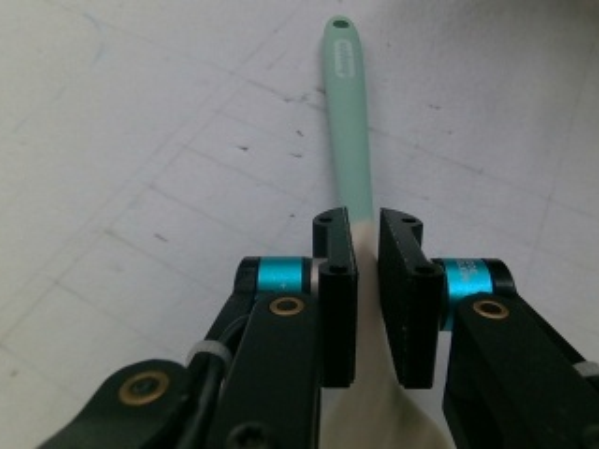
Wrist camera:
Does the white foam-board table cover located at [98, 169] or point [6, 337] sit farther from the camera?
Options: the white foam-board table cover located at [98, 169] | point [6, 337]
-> the white foam-board table cover located at [98, 169]
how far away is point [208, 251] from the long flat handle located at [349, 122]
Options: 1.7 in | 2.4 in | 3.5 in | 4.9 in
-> 2.4 in
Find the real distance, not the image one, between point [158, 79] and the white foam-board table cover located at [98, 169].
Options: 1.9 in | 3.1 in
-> 1.9 in
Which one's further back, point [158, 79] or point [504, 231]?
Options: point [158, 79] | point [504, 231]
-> point [158, 79]
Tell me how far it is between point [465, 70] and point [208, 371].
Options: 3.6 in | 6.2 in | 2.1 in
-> 6.2 in
